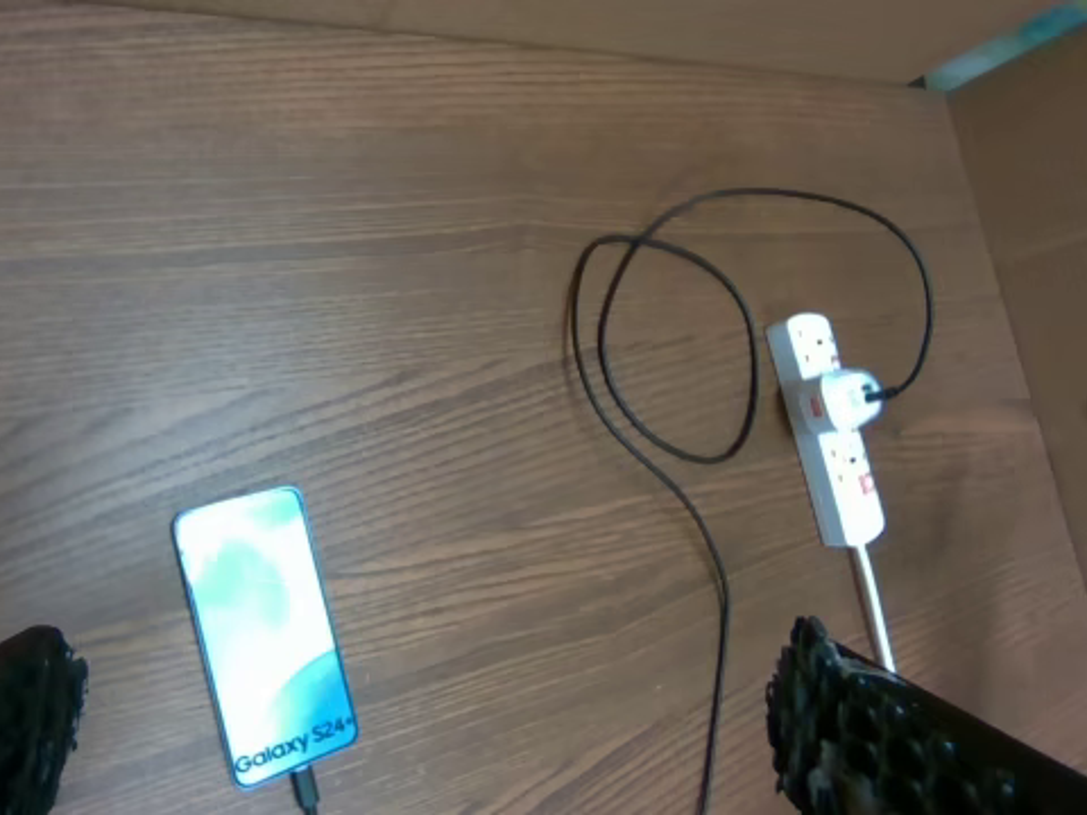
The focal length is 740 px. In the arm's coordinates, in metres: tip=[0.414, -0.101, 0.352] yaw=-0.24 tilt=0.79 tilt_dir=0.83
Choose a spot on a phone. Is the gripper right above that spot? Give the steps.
Phone: at (241, 539)
Where the gripper would land: (150, 591)
Gap right in the image ~ 0.046 m
Gap up in the image ~ 0.030 m
Image right, in the arm's axes = (cos(yaw), sin(yaw)) = (cos(-0.24), sin(-0.24)) = (0.971, -0.238)
Image up, in the arm's axes = (-sin(yaw), cos(yaw)) = (0.238, 0.971)
Move = gap right * image right + gap up * image up = 0.046 * (0.971, -0.238) + 0.030 * (0.238, 0.971) = (0.052, 0.018) m
Target = tip + move = (0.414, -0.101) + (0.052, 0.018) = (0.466, -0.083) m
Distance to move = sqrt(0.052**2 + 0.018**2) = 0.055 m
Lined up (within 0.02 m)? 0.055 >= 0.02, so no
